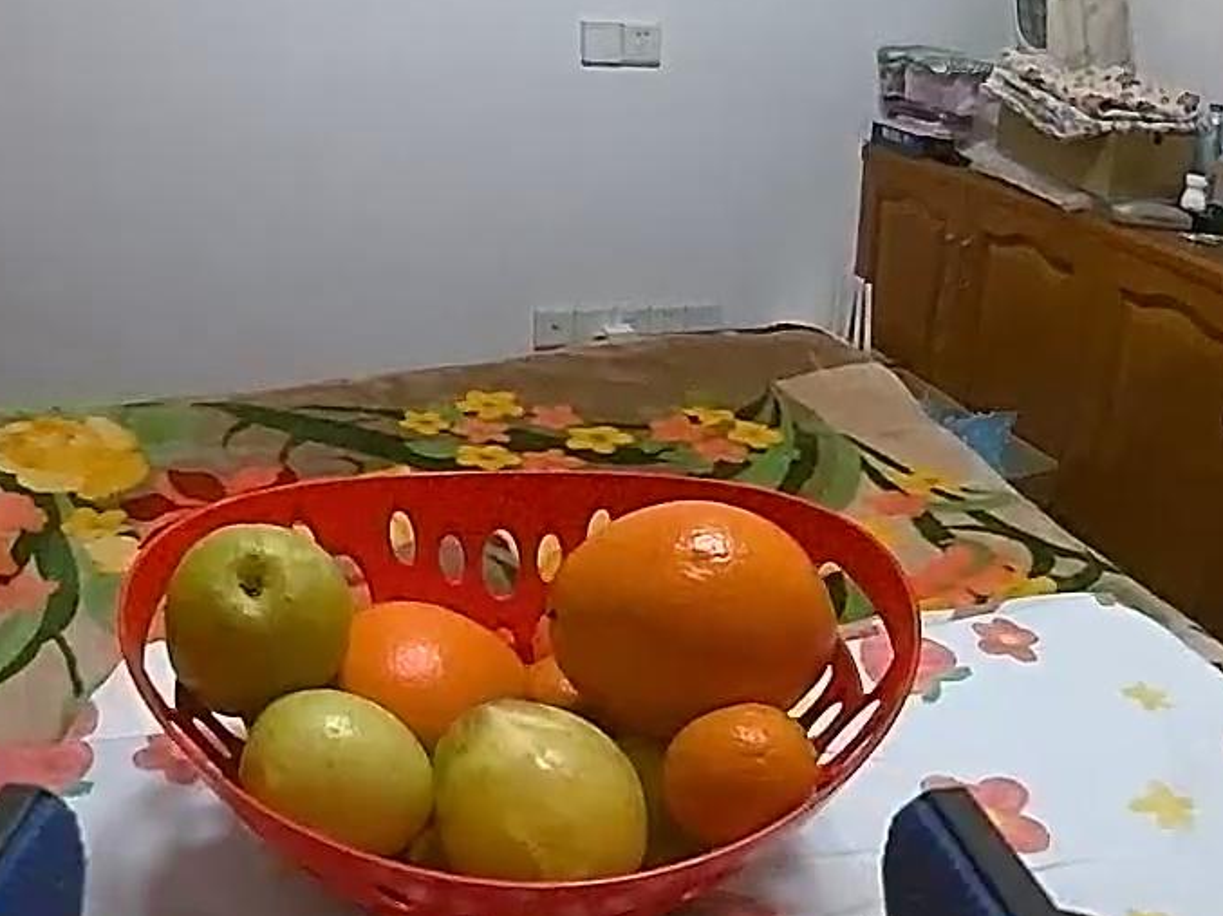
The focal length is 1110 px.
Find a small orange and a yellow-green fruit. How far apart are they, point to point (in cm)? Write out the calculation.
Small orange: pixel (743, 765), depth ≈ 29.9 cm
Yellow-green fruit: pixel (542, 797), depth ≈ 29.0 cm
Difference in the image plane ≈ 5.7 cm
Depth difference = 29.9 - 29.0 = 0.9 cm
Total distance = √(difference in the image plane² + depth difference²) = √(5.7² + 0.9²) = 5.8 cm
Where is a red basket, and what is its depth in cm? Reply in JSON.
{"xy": [461, 544], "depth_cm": 44.7}
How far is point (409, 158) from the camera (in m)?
2.089
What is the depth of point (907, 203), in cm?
216.0
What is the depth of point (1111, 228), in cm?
158.8
